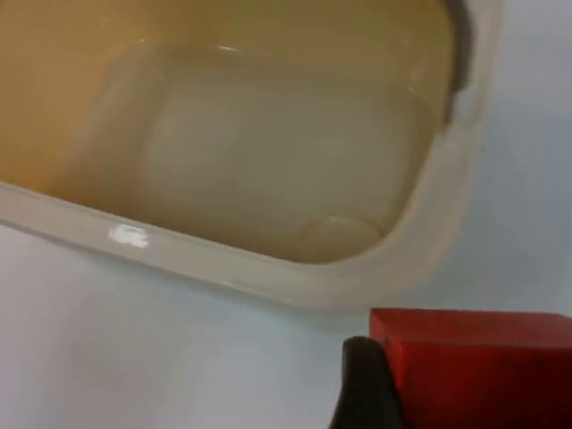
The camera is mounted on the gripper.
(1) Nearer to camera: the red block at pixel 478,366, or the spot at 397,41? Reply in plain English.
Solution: It looks like the red block at pixel 478,366 is nearer.
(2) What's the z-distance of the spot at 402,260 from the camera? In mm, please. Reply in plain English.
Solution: It's roughly 267 millimeters from the lens.
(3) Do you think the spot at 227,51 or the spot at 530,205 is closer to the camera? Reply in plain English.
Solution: That's the spot at 530,205.
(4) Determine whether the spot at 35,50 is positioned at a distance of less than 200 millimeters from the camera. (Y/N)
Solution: N.
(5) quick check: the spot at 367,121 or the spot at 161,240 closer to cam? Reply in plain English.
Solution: That would be the spot at 161,240.
